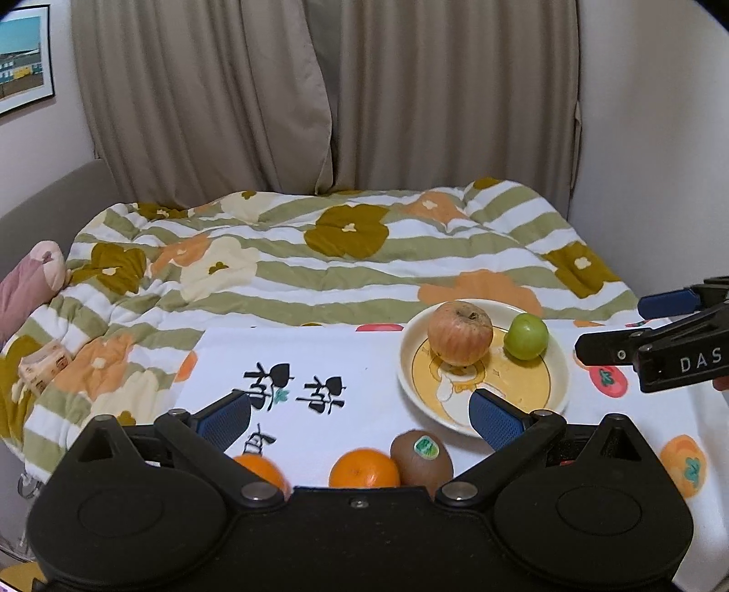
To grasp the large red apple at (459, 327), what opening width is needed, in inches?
Probably around 2.8 in.
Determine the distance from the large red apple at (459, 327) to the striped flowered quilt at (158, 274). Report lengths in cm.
The distance is about 94.5 cm.
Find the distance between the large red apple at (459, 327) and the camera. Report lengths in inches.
The large red apple at (459, 327) sits about 13.2 in away.
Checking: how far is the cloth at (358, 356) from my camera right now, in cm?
Maybe 40.8 cm.
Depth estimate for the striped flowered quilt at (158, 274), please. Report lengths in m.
0.923 m, roughly.
